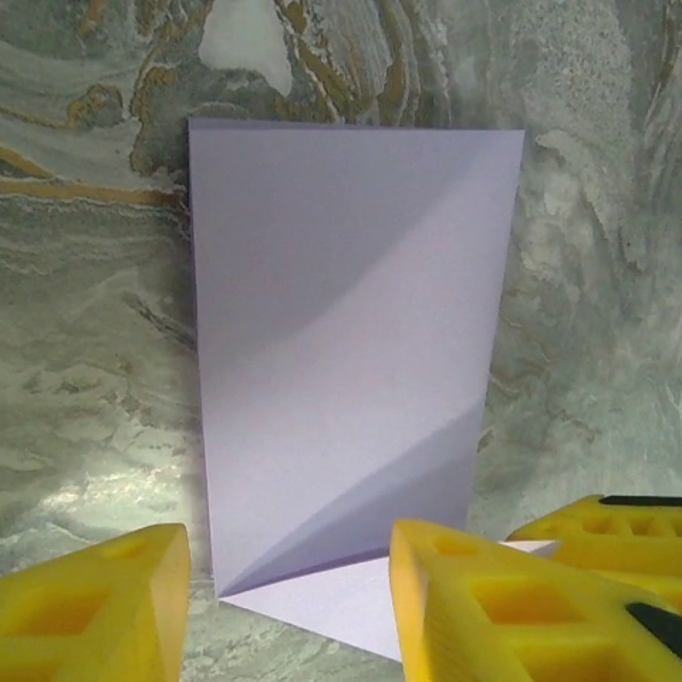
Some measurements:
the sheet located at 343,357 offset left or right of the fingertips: Right 0.014 m
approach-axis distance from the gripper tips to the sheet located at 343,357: 0.053 m
